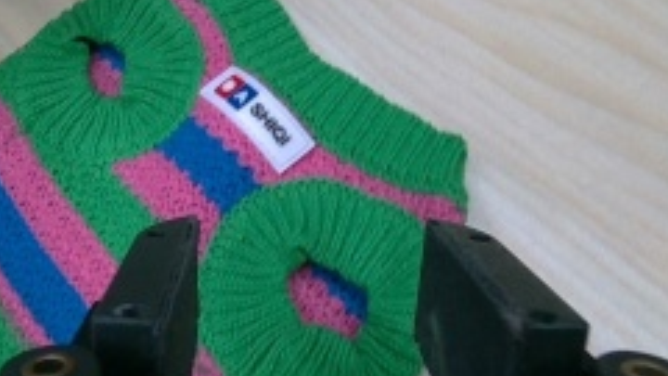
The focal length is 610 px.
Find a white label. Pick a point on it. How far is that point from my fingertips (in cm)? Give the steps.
Where the fingertips would meet: pixel (297, 255), depth ≈ 11.2 cm
White label: pixel (235, 93), depth ≈ 18.4 cm
Forward = object depth − fingertip depth = 18.4 − 11.2 = 7.2 cm
Right of the fingertips ≈ -1.3 cm
Down from the fingertips ≈ -4.5 cm
Total distance = √(forward² + right² + down²) = √(7.2² + (-1.3)² + (-4.5)²) = 8.6 cm
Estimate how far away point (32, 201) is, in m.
0.18
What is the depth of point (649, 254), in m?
0.16
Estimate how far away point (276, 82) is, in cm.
18.6
